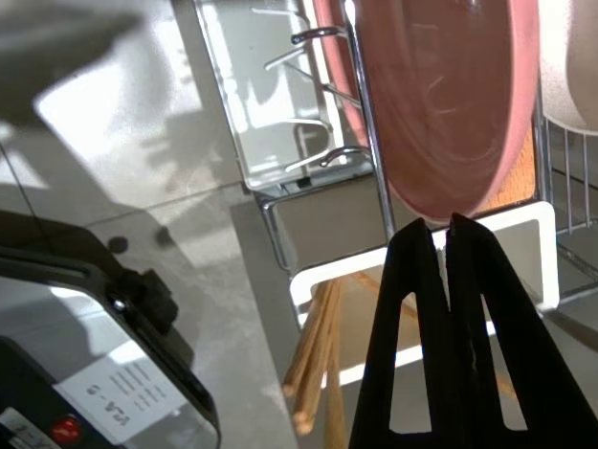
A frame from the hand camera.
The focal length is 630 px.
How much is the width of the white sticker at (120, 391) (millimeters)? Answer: Around 95 millimeters, I'd say.
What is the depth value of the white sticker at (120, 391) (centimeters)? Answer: It's about 67.7 centimeters away.
